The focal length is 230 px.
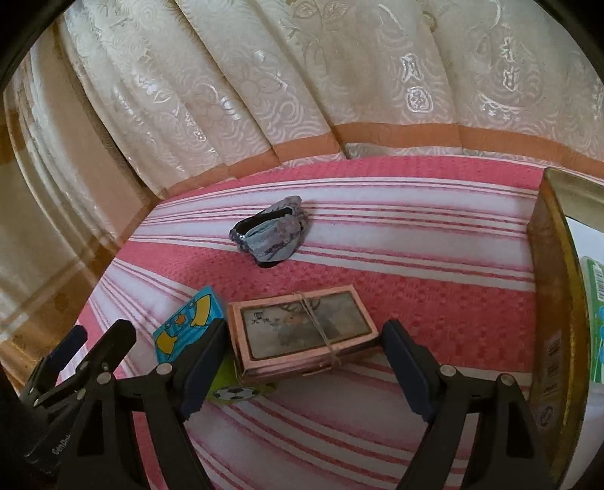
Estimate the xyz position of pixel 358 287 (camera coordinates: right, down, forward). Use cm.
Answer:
(3.5, 1.8, 15.0)

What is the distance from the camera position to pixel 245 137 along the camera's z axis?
288 millimetres

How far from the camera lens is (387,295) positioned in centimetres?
13.8

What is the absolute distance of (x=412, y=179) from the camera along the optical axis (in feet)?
0.67

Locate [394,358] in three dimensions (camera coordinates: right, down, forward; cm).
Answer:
(4.0, 4.4, 9.2)

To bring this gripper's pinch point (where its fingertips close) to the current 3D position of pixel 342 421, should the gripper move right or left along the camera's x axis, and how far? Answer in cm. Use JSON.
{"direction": "right", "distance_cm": 1.8}

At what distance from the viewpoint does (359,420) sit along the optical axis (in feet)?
0.31

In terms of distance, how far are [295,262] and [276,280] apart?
0.82 inches

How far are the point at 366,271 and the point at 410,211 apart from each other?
0.07m

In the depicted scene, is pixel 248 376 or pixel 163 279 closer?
pixel 248 376

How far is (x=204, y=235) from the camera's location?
0.902ft

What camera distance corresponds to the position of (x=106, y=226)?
0.39 m

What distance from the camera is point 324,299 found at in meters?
0.12

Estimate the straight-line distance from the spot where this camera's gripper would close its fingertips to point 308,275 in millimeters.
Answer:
49

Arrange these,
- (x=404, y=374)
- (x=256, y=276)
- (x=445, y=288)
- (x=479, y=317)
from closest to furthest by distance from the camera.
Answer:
(x=404, y=374)
(x=479, y=317)
(x=445, y=288)
(x=256, y=276)

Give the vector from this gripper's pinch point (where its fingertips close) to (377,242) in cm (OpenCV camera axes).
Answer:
(5.4, -5.0, 4.0)

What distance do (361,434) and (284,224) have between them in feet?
0.50

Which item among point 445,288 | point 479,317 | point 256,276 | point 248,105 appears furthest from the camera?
point 248,105

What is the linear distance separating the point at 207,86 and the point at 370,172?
9.41 inches

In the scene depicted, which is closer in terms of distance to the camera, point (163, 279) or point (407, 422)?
point (407, 422)

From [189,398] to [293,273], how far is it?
0.13 m

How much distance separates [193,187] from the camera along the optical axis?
16.51 inches

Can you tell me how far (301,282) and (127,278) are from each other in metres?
0.31

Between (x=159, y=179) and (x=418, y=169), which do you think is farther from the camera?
(x=159, y=179)

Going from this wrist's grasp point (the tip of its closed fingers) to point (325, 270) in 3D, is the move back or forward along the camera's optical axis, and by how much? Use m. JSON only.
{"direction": "forward", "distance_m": 0.040}

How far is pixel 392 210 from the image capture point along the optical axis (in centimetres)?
18.4

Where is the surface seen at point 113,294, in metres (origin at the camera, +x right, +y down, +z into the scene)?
(-0.320, 0.059, 0.287)
